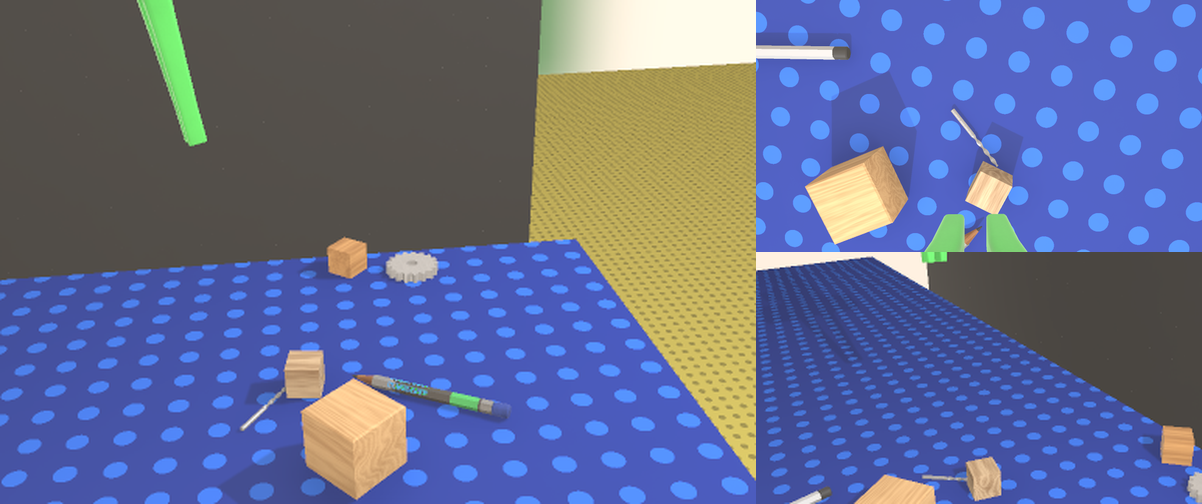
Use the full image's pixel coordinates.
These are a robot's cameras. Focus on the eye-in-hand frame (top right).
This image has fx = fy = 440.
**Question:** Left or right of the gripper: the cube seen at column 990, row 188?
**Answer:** right

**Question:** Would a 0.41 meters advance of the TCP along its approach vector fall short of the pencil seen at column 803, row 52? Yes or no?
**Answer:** no

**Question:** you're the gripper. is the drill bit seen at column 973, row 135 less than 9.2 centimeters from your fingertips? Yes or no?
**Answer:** no

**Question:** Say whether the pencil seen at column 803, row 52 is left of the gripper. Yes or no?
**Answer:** yes

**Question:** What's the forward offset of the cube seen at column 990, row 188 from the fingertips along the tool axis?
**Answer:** ~0.206 meters

